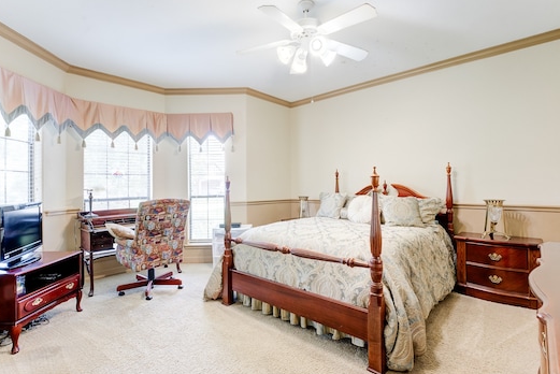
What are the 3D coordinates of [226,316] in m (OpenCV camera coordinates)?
(-0.51, 1.22, 2.78)

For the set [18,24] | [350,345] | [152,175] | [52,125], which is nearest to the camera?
[350,345]

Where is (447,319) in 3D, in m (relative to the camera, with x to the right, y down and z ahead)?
(1.51, 1.20, 2.69)

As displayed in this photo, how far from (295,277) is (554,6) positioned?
10.7 ft

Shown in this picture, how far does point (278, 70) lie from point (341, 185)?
2021 millimetres

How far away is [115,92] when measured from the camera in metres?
4.17

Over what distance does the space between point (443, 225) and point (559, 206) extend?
3.51 ft

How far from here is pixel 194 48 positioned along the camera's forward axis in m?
3.32

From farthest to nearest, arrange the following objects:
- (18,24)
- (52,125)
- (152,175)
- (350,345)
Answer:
(152,175)
(52,125)
(18,24)
(350,345)

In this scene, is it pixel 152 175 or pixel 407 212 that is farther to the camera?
pixel 152 175

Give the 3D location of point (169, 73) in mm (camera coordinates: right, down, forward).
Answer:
(-1529, -1564, 4028)

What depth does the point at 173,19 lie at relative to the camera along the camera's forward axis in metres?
2.73

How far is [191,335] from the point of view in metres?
2.43

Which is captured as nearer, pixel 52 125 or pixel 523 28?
pixel 523 28

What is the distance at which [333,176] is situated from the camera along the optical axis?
4.88 meters

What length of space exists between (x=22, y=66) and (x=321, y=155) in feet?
13.3

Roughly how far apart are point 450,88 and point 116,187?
4691 mm

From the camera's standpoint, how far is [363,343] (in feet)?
7.07

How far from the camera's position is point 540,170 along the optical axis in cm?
316

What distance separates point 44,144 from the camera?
3470mm

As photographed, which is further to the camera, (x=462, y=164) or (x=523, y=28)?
(x=462, y=164)

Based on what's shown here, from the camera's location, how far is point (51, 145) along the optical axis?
3527mm

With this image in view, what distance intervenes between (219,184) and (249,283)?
2325mm
